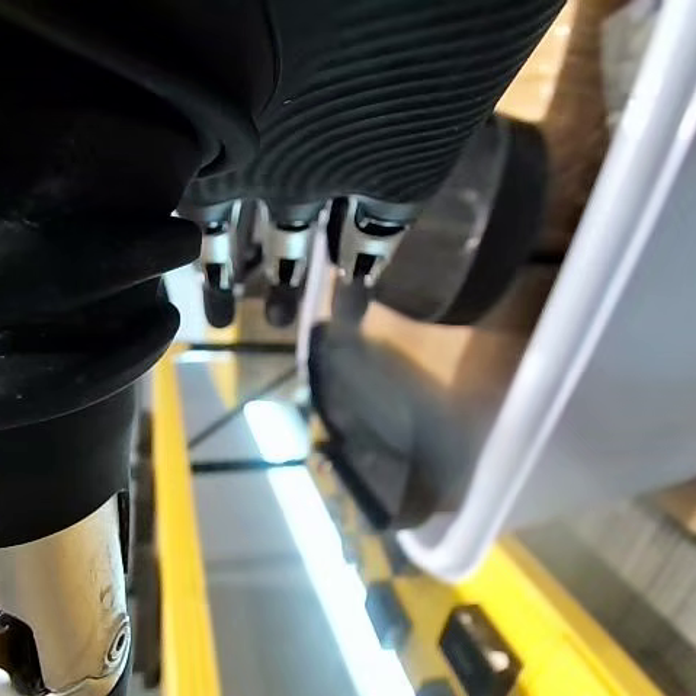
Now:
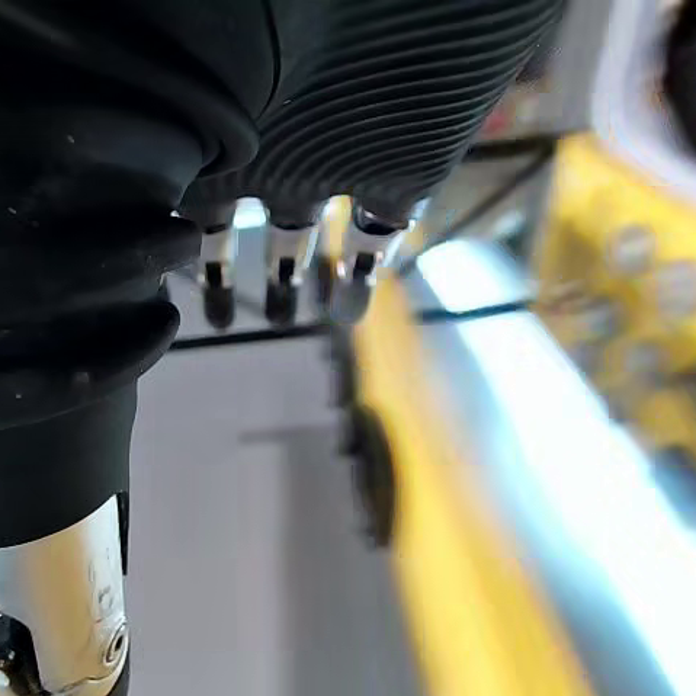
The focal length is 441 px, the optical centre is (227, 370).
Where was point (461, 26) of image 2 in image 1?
on the gripper
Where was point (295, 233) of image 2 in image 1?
on the gripper
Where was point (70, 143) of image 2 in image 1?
on the gripper
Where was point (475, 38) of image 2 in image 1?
on the gripper
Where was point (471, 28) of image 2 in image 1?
on the gripper
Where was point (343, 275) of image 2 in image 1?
on the gripper
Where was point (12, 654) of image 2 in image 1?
on the gripper
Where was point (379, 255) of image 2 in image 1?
on the gripper
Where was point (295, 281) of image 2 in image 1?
on the gripper
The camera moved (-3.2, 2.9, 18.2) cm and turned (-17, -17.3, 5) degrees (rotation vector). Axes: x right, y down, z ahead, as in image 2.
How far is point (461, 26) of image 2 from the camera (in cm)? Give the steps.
Match in image 1: it moves with the camera, so can't triangulate
Depth by eye: about 6.4 cm
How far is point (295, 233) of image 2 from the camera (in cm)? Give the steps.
Match in image 1: it moves with the camera, so can't triangulate
Depth by eye: about 14.9 cm
